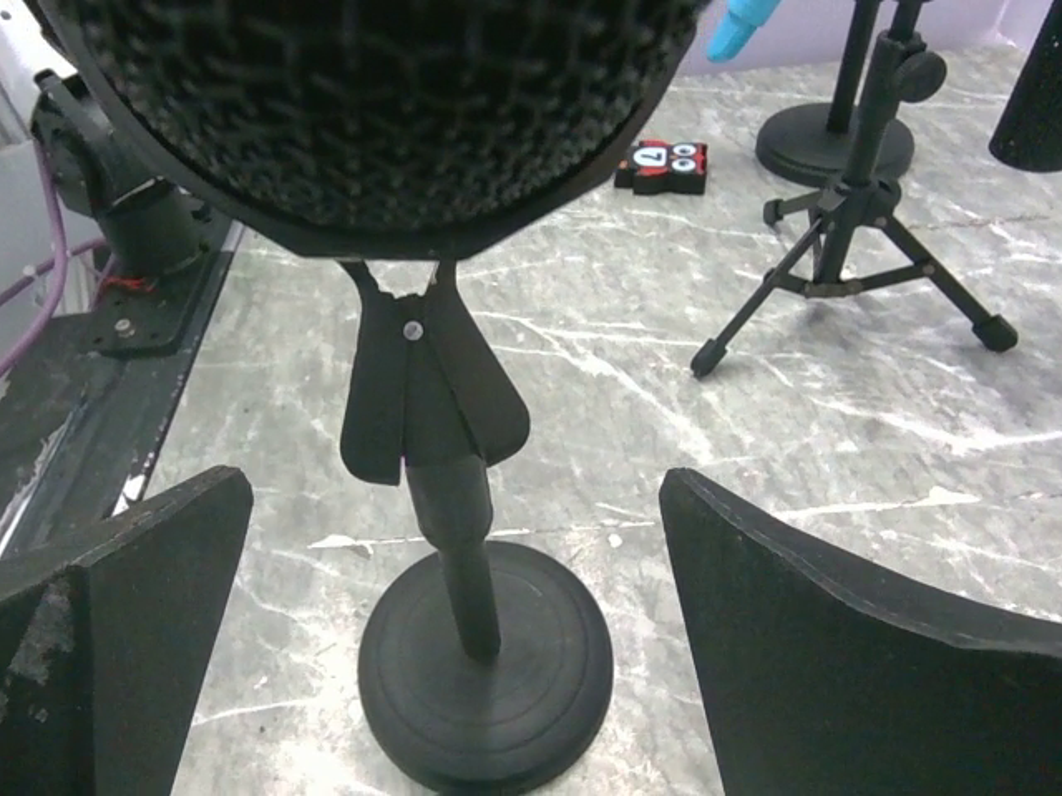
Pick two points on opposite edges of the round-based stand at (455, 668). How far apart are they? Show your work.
Actual size ≈ 10.9 cm
Opposite edges: (359, 668), (613, 668)
Apparent size = 613 − 359 = 254 px
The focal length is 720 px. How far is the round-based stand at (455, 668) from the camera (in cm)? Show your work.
Distance from the camera = focal length × actual size ÷ apparent size = 720 × 10.9 ÷ 254 = 30.9 cm
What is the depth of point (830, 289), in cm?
43.1
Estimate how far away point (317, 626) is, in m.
0.337
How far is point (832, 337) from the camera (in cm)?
43.3
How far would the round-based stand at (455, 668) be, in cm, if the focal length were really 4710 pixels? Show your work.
Distance from the camera = focal length × actual size ÷ apparent size = 4710 × 10.9 ÷ 254 = 202.1 cm
